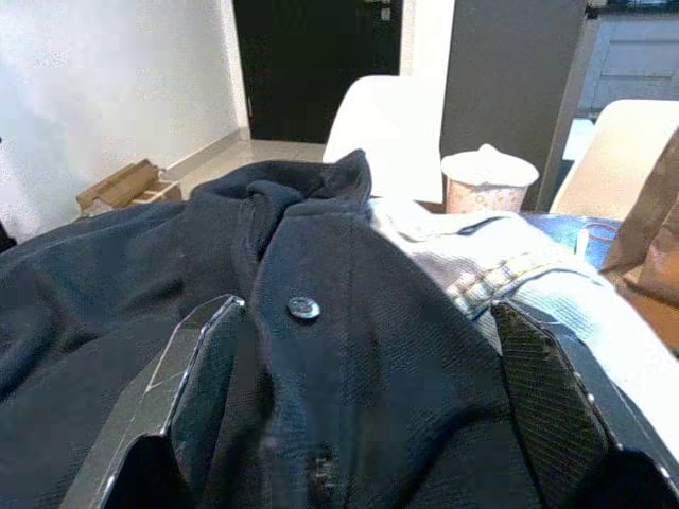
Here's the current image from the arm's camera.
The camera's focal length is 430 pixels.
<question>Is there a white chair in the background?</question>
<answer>Yes, there is a white chair in the background.</answer>
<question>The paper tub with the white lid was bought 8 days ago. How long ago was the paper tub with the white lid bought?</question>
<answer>8 days ago</answer>
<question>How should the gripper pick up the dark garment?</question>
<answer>Pinch a fold of the fabric gently and lift it slowly so it doesn't snag.</answer>
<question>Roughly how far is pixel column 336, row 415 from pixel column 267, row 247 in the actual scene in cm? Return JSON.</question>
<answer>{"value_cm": 8.6}</answer>
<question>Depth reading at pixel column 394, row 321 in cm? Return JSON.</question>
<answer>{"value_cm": 12.0}</answer>
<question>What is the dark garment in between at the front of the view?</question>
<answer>The two gripper fingers</answer>
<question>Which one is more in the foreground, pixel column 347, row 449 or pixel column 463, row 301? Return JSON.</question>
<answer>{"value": "pixel column 347, row 449"}</answer>
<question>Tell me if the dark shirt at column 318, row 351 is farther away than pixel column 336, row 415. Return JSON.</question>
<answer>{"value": true}</answer>
